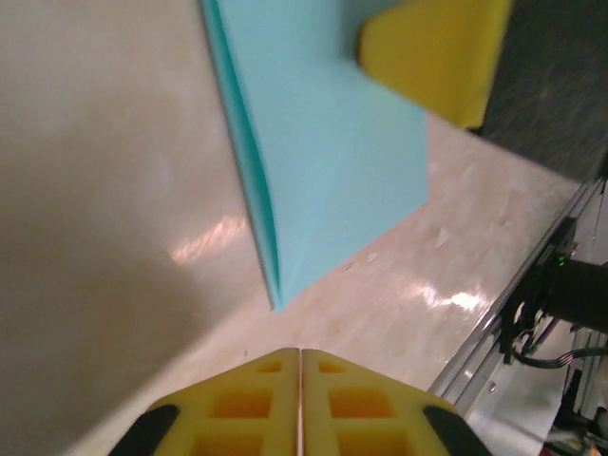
Operator: Find the depth of the spot at x=460, y=91. Use centimetres. A rough figure will do. Just the number.
Robot: 9
Operator: Please identify which of the spot at x=473, y=259 and the spot at x=491, y=104 is nearest the camera.
Robot: spot at x=491, y=104
Operator: How far is the worktop located at x=115, y=190 away from the spot at x=516, y=366 (centimetres)? A rough figure will do. Just the number.
Robot: 44
Operator: Where along the depth axis is the worktop located at x=115, y=190, counting from the camera (centimetres)? A rough figure will do. Just the number.
Robot: 8
Operator: Can you tell how far the spot at x=83, y=389 is from the camera (centimetres)? A rough figure will do. Just the number.
Robot: 8
Operator: Would you say the spot at x=119, y=265 or the spot at x=516, y=366 is farther from the camera?
Robot: spot at x=516, y=366
